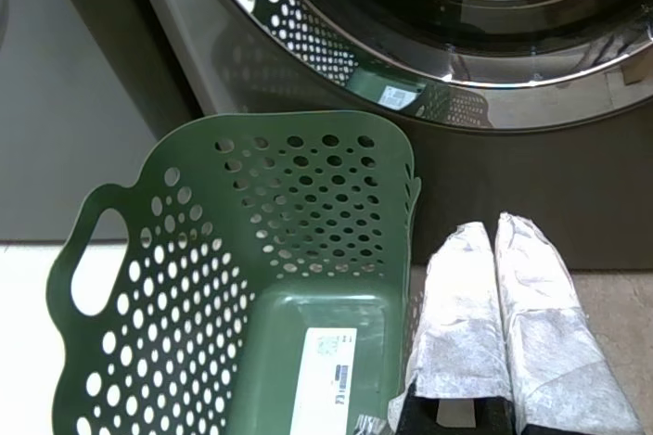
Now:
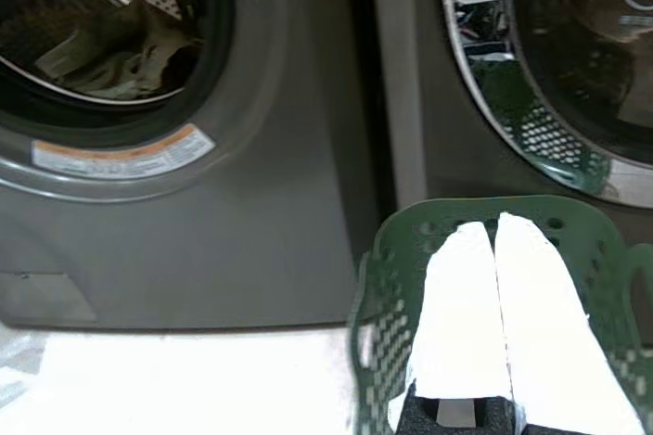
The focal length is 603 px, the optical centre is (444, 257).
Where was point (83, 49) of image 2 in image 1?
out of view
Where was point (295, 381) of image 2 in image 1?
hidden
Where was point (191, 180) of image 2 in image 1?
out of view
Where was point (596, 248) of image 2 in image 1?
[406, 171]
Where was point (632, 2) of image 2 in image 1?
out of view
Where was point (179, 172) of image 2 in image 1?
out of view
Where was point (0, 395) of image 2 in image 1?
out of view
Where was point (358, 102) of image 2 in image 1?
out of view
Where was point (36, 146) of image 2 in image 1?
out of view
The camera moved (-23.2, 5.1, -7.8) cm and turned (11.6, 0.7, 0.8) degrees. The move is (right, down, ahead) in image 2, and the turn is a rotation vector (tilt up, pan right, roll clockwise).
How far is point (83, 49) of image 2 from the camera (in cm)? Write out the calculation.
Same point in image 1: out of view, so can't triangulate
Estimated depth ≈ 81.5 cm
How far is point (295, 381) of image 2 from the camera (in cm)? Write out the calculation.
Same point in image 1: hidden, so can't triangulate
Estimated depth ≈ 92.0 cm
